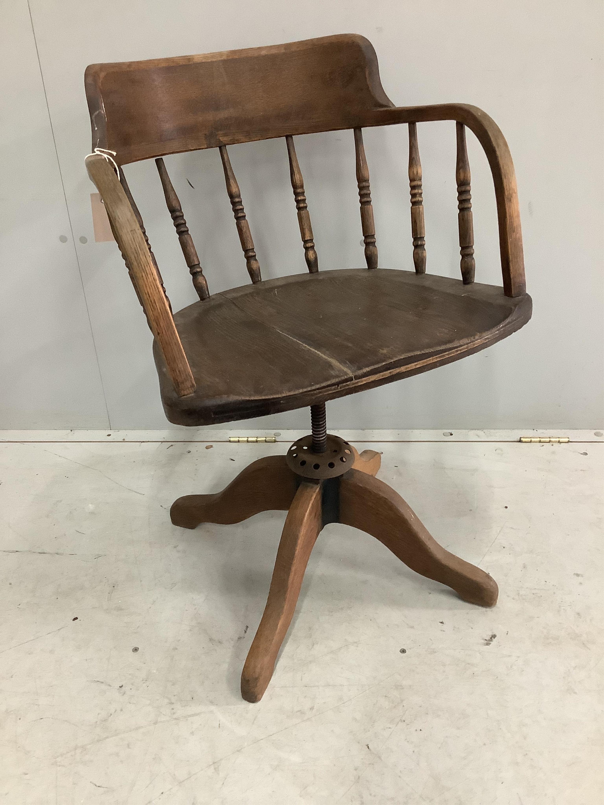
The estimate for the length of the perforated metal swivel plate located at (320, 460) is 10.2 centimeters.
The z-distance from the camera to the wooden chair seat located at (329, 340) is 96.4 centimeters.
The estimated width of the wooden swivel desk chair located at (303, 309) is 53.9 centimeters.
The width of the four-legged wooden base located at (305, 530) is 47.9 centimeters.
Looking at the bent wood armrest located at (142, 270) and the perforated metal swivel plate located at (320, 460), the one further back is the perforated metal swivel plate.
